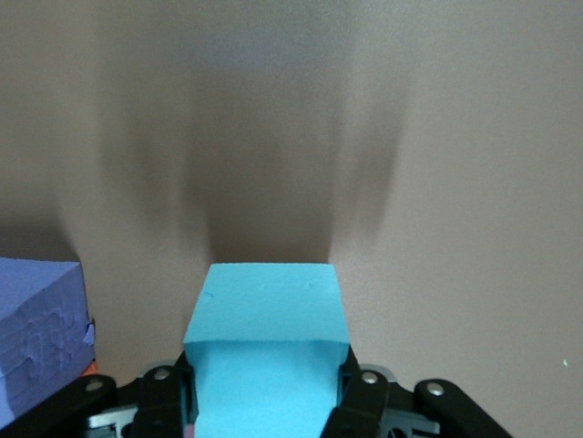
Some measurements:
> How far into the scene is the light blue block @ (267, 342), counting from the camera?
around 121 millimetres
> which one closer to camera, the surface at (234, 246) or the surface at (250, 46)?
the surface at (250, 46)
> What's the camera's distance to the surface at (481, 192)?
around 178 millimetres
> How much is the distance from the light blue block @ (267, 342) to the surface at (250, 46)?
around 128 millimetres
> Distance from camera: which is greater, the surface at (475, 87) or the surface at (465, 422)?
the surface at (475, 87)
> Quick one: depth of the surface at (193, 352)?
around 121 millimetres
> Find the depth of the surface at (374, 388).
around 110 millimetres
